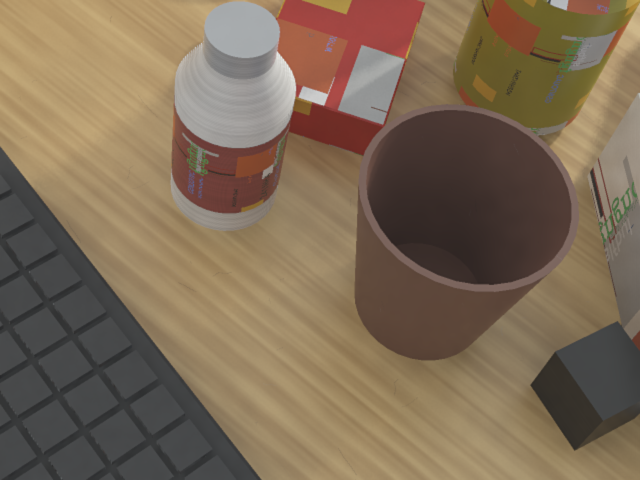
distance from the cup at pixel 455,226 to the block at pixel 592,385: 9.8 cm.
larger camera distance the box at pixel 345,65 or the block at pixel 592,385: The box.
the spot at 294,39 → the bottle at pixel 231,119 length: 11.4 cm.
